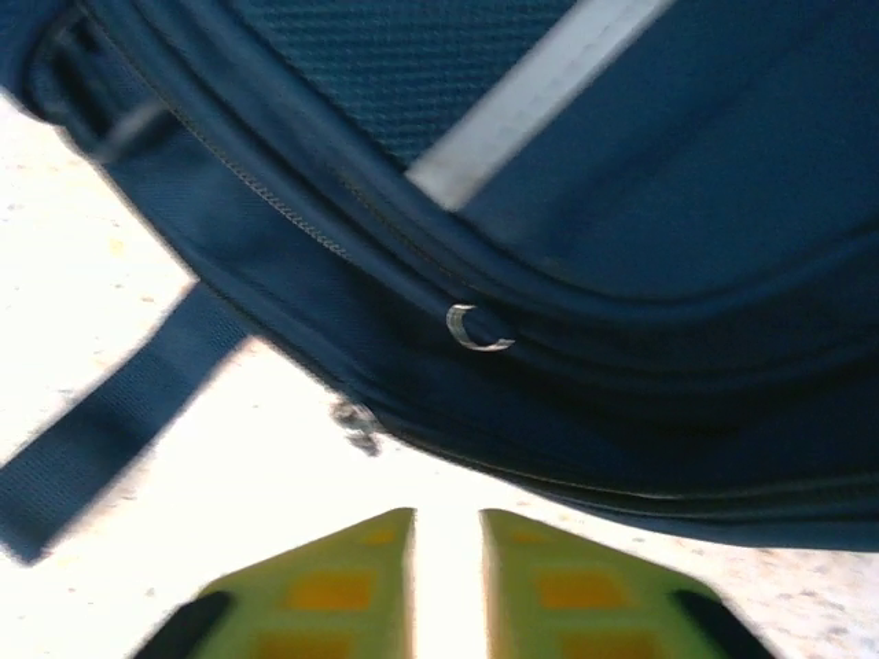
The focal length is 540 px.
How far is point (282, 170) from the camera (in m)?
0.106
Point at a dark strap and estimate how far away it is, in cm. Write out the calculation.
Pixel: (62, 470)
Endpoints: (87, 397), (141, 450)
Size in the image = sqrt((141 - 87)^2 + (450 - 397)^2) = 76 px
Real size ≈ 2.4 cm
Depth = focal length * real size / size in the image = 540 * 2.4 / 76 = 17.1 cm
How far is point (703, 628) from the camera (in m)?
0.056
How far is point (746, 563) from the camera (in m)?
0.149
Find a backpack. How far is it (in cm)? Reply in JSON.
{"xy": [566, 234], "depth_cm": 9.6}
